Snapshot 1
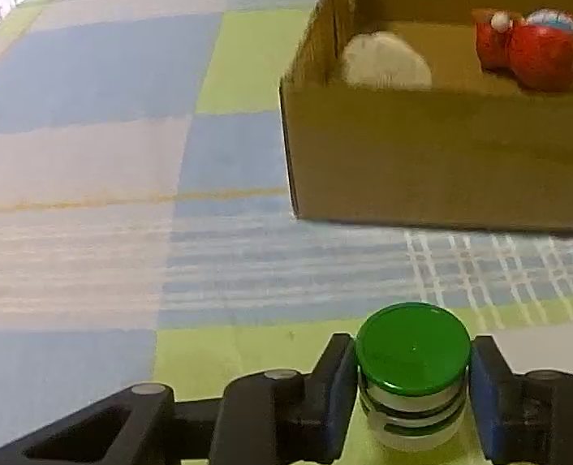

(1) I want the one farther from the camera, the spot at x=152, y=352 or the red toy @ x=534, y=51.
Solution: The red toy @ x=534, y=51.
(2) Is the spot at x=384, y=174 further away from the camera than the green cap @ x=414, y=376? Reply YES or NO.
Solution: YES.
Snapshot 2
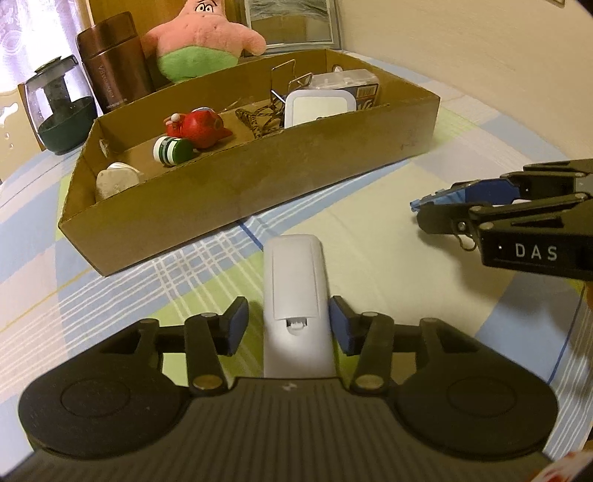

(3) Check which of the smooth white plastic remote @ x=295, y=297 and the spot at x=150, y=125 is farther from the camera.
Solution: The spot at x=150, y=125.
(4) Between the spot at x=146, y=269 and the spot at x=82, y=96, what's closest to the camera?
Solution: The spot at x=146, y=269.
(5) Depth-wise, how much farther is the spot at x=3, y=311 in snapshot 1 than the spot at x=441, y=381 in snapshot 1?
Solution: 95mm.
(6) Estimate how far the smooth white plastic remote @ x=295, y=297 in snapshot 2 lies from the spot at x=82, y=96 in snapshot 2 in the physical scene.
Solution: 504mm.
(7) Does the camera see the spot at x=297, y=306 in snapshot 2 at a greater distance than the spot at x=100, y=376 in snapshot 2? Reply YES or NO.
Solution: YES.
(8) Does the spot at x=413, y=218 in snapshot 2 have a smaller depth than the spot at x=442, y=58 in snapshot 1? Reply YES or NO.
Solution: YES.
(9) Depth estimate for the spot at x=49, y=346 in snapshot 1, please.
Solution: 216mm.
